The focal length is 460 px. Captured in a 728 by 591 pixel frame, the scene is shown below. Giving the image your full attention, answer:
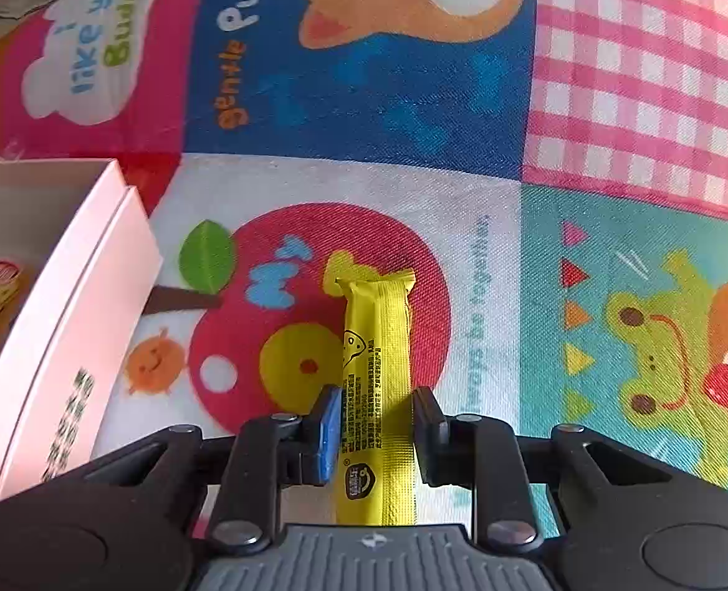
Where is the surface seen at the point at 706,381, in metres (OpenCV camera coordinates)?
(0.169, 0.044, 0.183)

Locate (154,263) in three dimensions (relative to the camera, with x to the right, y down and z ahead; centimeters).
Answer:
(-10.1, -1.5, 20.9)

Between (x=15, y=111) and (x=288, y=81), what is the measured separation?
0.24m

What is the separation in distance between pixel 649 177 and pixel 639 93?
4.9cm

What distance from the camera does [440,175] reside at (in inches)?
9.57

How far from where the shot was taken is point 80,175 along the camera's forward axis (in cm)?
16.8

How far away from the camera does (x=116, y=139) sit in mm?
267

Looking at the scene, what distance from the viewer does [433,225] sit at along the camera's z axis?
0.762 ft

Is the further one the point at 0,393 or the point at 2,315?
the point at 2,315

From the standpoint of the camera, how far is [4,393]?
0.363 feet

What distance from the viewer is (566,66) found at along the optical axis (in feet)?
0.70

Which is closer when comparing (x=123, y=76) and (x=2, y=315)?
(x=2, y=315)

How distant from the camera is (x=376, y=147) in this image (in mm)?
246

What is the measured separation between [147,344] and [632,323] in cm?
22.9

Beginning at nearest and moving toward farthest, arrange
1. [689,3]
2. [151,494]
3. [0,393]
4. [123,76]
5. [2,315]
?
[151,494], [0,393], [2,315], [689,3], [123,76]

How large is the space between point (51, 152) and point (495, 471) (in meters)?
0.35

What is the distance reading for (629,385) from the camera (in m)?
0.19

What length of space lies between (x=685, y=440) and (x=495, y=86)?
20.3 centimetres

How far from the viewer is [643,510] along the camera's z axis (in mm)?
55

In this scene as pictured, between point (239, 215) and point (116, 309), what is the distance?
88 millimetres

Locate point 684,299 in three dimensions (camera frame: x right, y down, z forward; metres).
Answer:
(0.169, 0.003, 0.205)

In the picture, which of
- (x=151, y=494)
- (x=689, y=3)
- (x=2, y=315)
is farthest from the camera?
(x=689, y=3)
